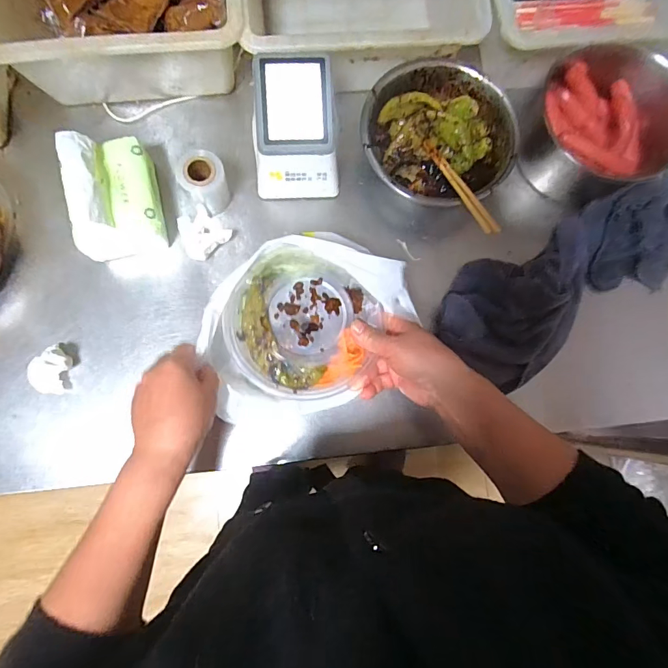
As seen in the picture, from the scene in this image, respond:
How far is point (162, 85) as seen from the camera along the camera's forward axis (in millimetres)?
513

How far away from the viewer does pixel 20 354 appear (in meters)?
0.48

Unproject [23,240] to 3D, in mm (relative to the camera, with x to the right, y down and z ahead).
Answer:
(-376, -113, 510)

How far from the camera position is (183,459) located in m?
0.34

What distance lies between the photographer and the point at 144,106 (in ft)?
1.78

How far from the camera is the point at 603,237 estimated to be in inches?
20.50

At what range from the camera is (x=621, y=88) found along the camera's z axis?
505 mm

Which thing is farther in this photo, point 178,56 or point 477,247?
point 477,247

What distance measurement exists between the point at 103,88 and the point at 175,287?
0.839 ft

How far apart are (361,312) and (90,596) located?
12.63 inches

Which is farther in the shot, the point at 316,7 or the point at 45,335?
the point at 316,7

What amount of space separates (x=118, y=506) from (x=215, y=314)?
18.9 centimetres

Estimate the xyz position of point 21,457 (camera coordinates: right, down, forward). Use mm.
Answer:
(-354, 140, 476)

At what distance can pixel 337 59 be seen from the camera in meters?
0.51

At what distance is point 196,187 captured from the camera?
0.48 metres

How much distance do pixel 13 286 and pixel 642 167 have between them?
764 millimetres

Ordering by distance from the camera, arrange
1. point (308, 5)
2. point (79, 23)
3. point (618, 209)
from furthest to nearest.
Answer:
point (308, 5), point (618, 209), point (79, 23)

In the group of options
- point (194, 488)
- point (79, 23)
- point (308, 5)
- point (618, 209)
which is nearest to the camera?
point (79, 23)

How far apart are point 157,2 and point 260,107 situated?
20.5 cm

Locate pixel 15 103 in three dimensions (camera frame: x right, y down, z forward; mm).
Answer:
(-399, -289, 528)

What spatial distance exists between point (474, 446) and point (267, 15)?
593mm

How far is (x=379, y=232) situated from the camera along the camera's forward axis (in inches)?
21.39

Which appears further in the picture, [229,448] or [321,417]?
[229,448]
